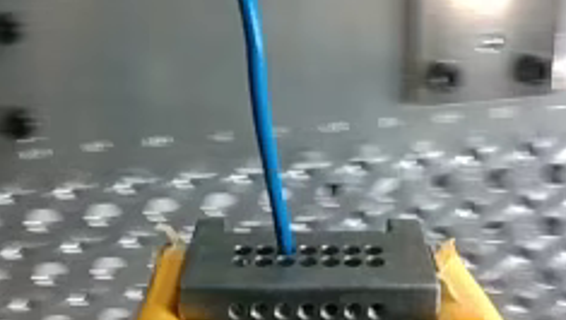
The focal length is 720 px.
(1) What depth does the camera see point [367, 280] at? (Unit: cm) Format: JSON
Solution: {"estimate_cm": 11.6}
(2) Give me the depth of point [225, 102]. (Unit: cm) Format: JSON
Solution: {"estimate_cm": 24.3}
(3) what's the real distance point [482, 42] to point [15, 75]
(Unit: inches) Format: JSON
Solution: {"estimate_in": 6.0}
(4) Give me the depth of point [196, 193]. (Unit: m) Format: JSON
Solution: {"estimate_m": 0.251}
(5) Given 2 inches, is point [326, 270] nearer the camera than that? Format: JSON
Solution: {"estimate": false}
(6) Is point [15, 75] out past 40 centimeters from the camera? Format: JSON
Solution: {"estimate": false}
